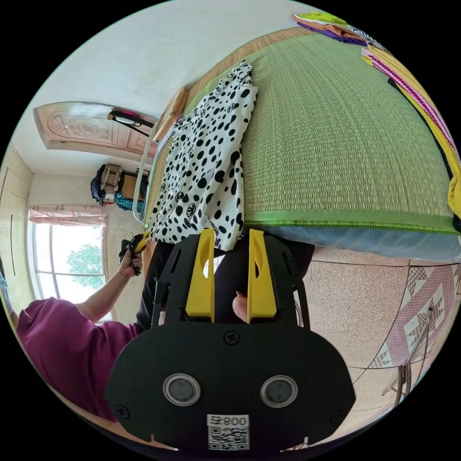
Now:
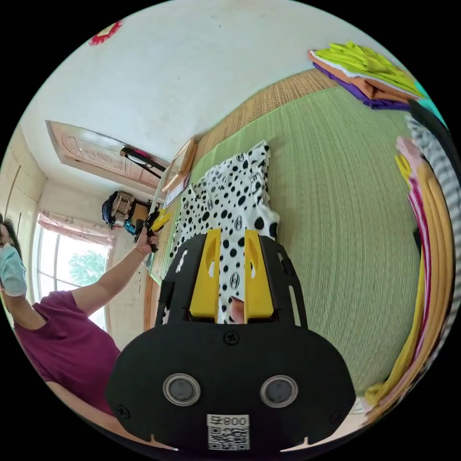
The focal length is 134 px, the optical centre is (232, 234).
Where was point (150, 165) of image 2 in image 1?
[139, 123]
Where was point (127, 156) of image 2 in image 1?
[114, 119]
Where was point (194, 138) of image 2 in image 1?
[184, 87]
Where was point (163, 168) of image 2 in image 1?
[152, 124]
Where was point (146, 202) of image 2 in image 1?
[134, 171]
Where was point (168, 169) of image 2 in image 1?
[157, 123]
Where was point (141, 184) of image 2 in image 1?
[128, 152]
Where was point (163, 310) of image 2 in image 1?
on the gripper
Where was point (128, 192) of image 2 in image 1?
[116, 164]
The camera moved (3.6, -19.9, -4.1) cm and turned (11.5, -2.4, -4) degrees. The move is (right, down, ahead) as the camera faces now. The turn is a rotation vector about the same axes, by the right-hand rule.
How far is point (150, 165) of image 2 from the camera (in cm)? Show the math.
In image 1: (139, 123)
Lens distortion: too large to triangulate
Estimated depth ≈ 98.9 cm
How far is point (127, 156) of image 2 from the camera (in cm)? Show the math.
In image 1: (114, 119)
Lens distortion: too large to triangulate
Estimated depth ≈ 86.9 cm
